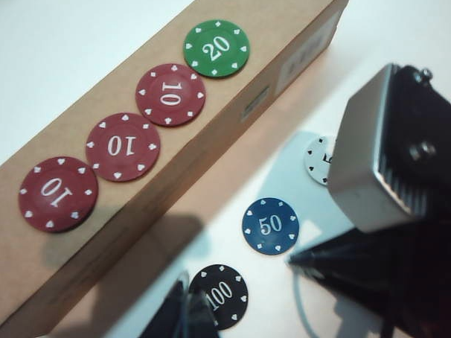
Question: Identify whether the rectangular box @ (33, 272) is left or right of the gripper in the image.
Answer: left

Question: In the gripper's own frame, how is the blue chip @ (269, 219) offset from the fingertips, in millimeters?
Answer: right: 43, down: 68, forward: 118

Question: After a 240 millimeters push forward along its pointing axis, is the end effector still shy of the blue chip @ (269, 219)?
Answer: no

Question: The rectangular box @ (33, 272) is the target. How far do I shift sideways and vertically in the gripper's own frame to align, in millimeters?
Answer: left: 78, down: 44

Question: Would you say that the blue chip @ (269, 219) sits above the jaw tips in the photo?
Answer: yes

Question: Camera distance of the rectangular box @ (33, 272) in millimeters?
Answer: 159

